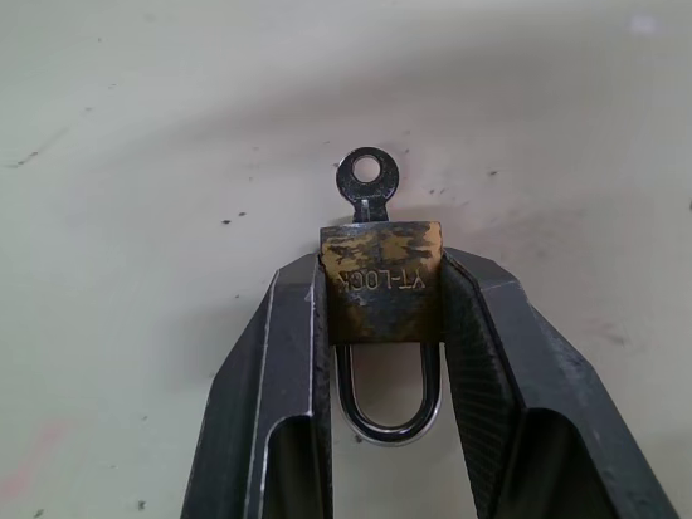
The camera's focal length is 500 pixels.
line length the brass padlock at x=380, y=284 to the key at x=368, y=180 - 0.026 m
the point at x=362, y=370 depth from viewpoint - 0.099 m
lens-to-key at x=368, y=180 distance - 0.106 m
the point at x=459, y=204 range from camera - 0.108 m
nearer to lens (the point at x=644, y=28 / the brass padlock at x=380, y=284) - the brass padlock at x=380, y=284
